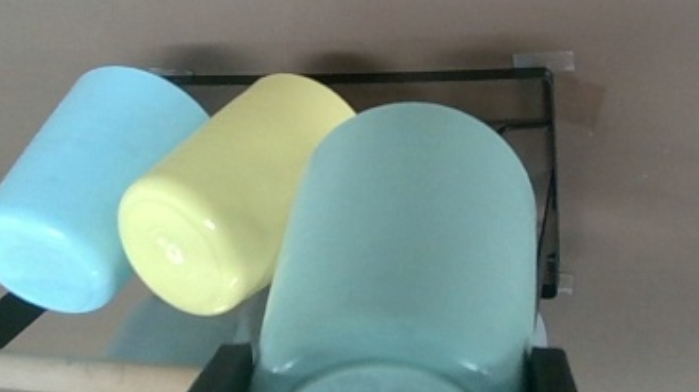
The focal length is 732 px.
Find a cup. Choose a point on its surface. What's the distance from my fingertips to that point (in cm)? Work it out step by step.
Where the fingertips would meet: pixel (395, 383), depth ≈ 16.4 cm
Cup: pixel (395, 285), depth ≈ 13.9 cm
Forward = object depth - fingertip depth = 13.9 - 16.4 = -2.5 cm
Right of the fingertips ≈ 0.1 cm
Down from the fingertips ≈ -2.8 cm
Total distance = sqrt(forward^2 + right^2 + down^2) = sqrt((-2.5)^2 + 0.1^2 + (-2.8)^2) = 3.8 cm
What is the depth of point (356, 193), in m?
0.17
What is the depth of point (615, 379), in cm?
43.1
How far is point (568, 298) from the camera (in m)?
0.42
